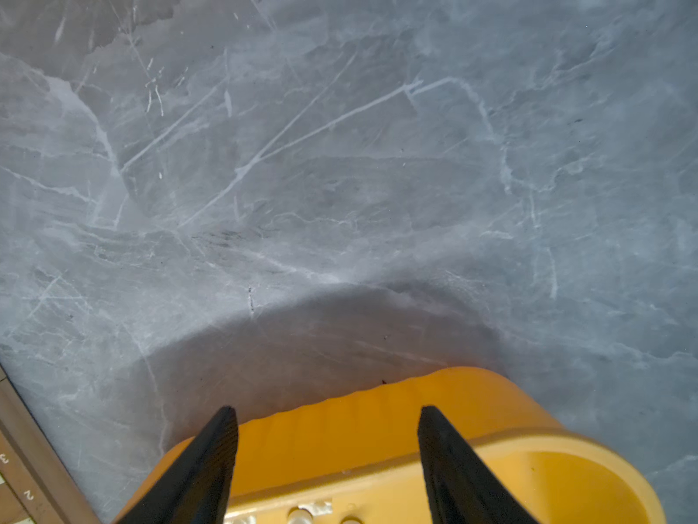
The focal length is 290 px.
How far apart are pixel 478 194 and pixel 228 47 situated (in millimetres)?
139

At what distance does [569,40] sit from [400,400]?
0.178 m

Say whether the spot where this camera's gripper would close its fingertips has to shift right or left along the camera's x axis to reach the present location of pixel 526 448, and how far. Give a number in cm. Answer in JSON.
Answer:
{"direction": "right", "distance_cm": 6.9}

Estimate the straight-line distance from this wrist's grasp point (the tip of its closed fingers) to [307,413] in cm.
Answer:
7.3

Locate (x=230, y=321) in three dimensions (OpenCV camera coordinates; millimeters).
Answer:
(-67, 31, 161)

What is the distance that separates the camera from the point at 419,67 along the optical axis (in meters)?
0.140

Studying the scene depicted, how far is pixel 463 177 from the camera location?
0.151 metres

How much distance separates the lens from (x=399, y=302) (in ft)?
0.535

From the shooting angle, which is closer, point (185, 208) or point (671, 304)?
point (185, 208)

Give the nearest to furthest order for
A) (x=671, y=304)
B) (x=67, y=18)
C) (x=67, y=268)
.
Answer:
(x=67, y=18)
(x=67, y=268)
(x=671, y=304)

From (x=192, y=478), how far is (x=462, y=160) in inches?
6.12

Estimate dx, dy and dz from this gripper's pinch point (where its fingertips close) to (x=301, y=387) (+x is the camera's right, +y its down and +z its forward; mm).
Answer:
(-20, 20, 76)

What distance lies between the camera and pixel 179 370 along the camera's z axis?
6.50 inches

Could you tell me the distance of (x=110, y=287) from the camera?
15.3 cm

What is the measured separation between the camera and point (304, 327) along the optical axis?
16.3cm

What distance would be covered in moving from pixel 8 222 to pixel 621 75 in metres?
0.317

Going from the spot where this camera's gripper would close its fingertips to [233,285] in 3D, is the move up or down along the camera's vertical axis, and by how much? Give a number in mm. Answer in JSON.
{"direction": "up", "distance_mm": 36}

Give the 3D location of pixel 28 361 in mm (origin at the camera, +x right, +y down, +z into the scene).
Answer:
(-188, 55, 159)

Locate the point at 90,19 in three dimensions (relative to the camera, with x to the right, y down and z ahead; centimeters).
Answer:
(-12.3, -10.8, 12.7)

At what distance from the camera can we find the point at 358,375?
17.1 centimetres

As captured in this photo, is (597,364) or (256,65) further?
(597,364)

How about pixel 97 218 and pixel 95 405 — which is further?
pixel 95 405

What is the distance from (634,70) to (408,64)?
10.5 centimetres

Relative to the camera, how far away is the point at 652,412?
183 mm

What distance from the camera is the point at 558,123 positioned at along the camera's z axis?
148 millimetres

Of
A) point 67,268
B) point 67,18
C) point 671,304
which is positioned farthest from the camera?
point 671,304

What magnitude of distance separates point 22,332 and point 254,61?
0.193 meters
